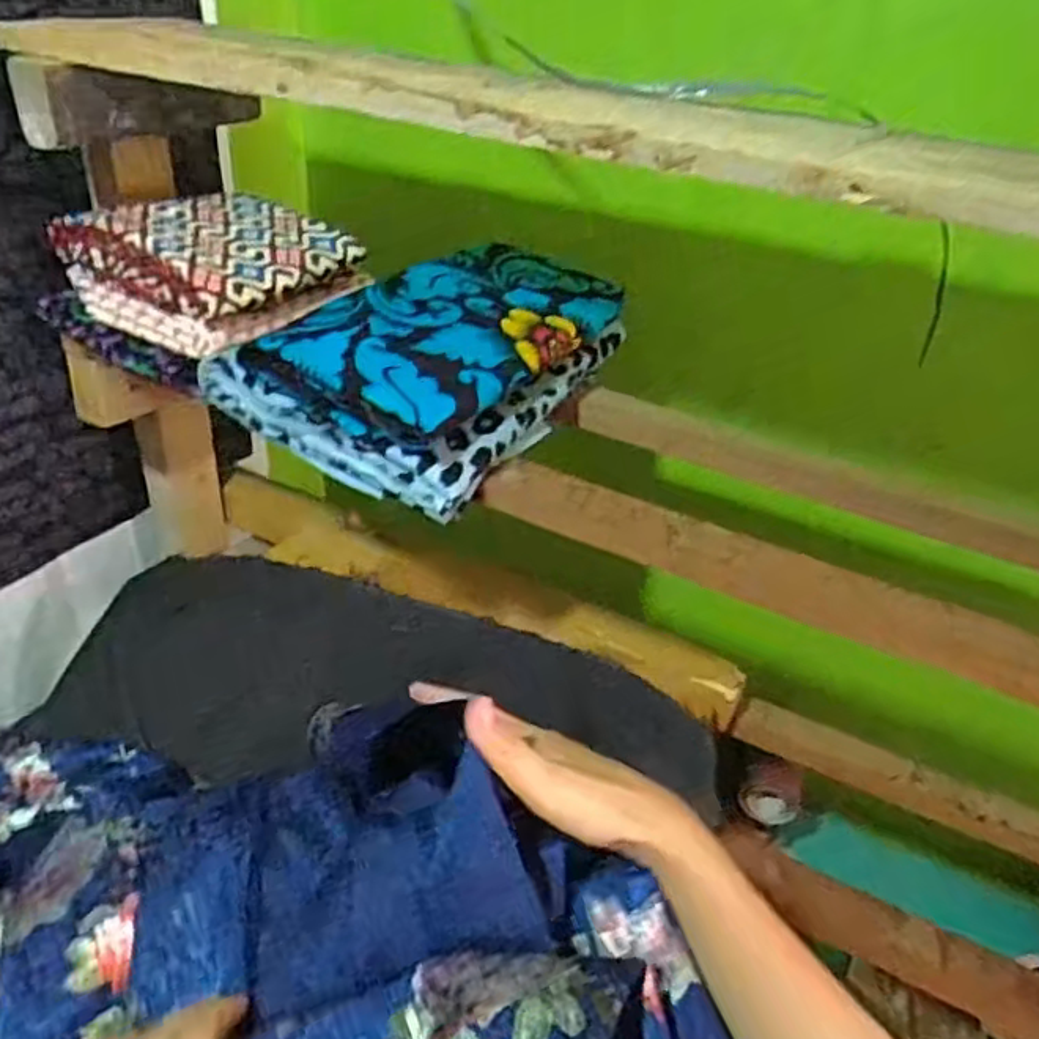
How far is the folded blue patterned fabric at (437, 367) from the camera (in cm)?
64.8
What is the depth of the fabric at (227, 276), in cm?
67.9
